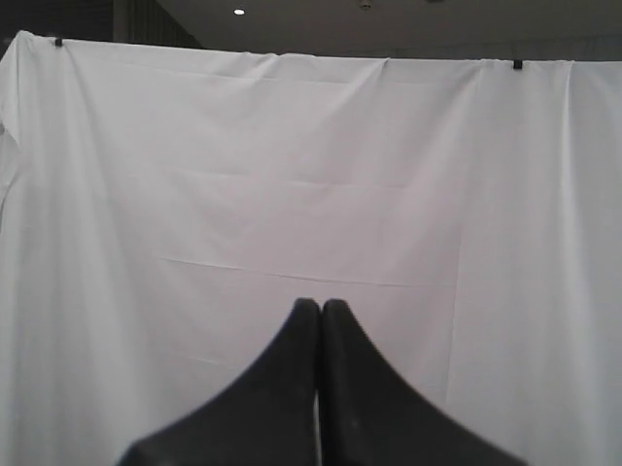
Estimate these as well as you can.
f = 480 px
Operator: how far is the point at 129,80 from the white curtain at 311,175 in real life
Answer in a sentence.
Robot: The real-world distance between the white curtain at 311,175 and the point at 129,80 is approximately 47.7 centimeters.
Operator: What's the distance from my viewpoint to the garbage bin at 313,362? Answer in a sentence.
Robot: No garbage bin in view, so I can't say.
